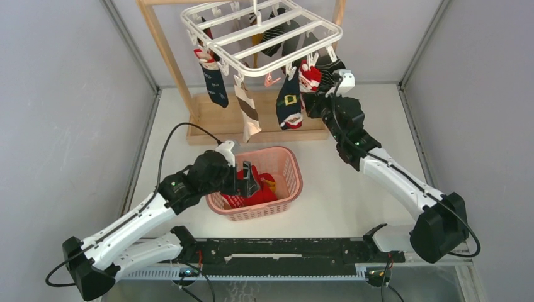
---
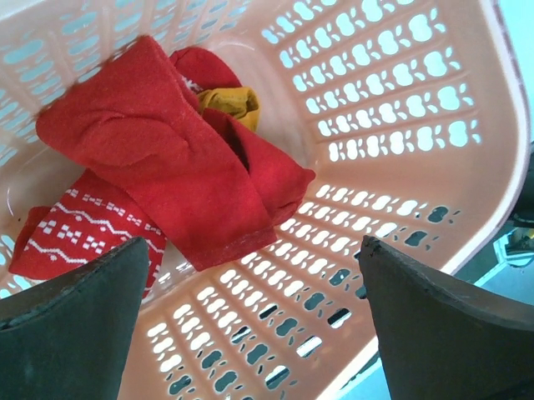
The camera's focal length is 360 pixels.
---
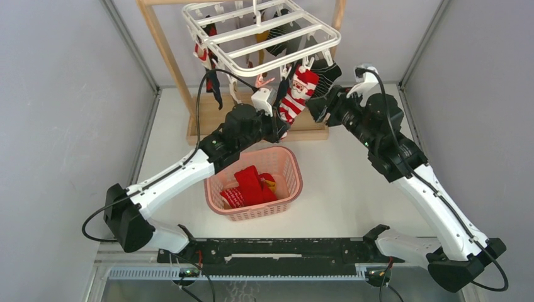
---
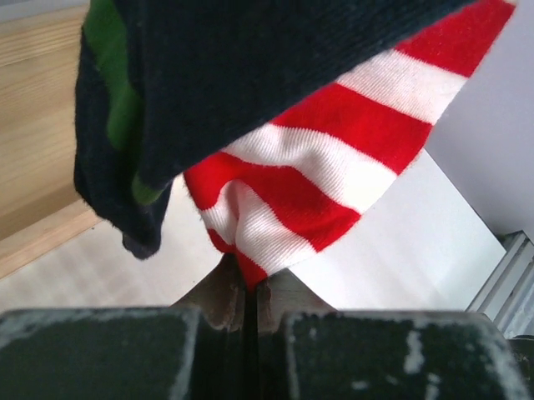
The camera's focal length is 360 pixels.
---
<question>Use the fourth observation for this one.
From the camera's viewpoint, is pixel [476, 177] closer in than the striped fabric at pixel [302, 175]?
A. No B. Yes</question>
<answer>A. No</answer>
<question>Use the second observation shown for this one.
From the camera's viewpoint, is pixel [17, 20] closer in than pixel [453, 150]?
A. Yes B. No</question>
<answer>A. Yes</answer>
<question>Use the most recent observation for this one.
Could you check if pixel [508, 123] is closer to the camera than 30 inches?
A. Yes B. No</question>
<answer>A. Yes</answer>
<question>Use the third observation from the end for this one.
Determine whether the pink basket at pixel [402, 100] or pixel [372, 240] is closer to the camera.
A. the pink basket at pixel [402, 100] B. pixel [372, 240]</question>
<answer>B. pixel [372, 240]</answer>
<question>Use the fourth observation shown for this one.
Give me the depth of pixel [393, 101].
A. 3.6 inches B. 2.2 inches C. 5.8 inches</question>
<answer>A. 3.6 inches</answer>
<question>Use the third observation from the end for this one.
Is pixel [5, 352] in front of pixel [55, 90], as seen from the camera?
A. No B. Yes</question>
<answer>B. Yes</answer>
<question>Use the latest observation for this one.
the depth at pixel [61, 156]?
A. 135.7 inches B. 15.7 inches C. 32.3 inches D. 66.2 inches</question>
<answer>B. 15.7 inches</answer>
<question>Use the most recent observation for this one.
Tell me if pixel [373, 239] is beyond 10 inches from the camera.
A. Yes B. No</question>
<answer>A. Yes</answer>
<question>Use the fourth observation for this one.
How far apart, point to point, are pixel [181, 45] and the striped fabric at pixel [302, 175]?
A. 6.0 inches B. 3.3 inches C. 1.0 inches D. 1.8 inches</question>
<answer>D. 1.8 inches</answer>
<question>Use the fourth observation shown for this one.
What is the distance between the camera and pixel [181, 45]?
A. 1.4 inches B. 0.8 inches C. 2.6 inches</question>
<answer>C. 2.6 inches</answer>
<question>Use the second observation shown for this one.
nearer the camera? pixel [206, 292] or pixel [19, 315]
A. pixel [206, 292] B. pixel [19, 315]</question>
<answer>B. pixel [19, 315]</answer>
